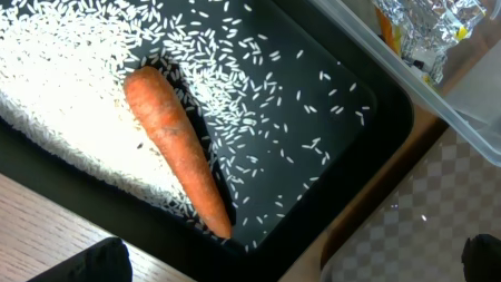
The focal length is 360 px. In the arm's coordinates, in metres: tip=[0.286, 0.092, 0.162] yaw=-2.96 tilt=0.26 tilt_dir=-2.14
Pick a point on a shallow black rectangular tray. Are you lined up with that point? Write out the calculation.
Shallow black rectangular tray: at (241, 273)
Spot straight below the gripper: (250, 112)
Error right in the image ≈ -0.011 m
Error up in the image ≈ -0.128 m
Image right, in the arm's axes = (cos(yaw), sin(yaw)) = (cos(-2.96), sin(-2.96)) = (-0.984, -0.181)
Image up, in the arm's axes = (-sin(yaw), cos(yaw)) = (0.181, -0.984)
Move = error right * image right + error up * image up = -0.011 * (-0.984, -0.181) + (-0.128) * (0.181, -0.984) = (-0.012, 0.128) m
Goal = tip + move = (0.286, 0.092) + (-0.012, 0.128) = (0.274, 0.220) m
Distance to move = sqrt((-0.012)^2 + 0.128^2) = 0.129 m
Lined up (within 0.02 m)? 0.129 >= 0.02, so no
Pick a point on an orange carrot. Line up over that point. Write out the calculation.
Orange carrot: at (151, 98)
Spot straight below the gripper: (250, 112)
Error right in the image ≈ -0.061 m
Error up in the image ≈ 0.016 m
Image right, in the arm's axes = (cos(yaw), sin(yaw)) = (cos(-2.96), sin(-2.96)) = (-0.984, -0.181)
Image up, in the arm's axes = (-sin(yaw), cos(yaw)) = (0.181, -0.984)
Move = error right * image right + error up * image up = -0.061 * (-0.984, -0.181) + 0.016 * (0.181, -0.984) = (0.063, -0.005) m
Goal = tip + move = (0.286, 0.092) + (0.063, -0.005) = (0.349, 0.087) m
Distance to move = sqrt(0.063^2 + (-0.005)^2) = 0.063 m
Lined up before the move (within 0.02 m)? 0.063 >= 0.02, so no
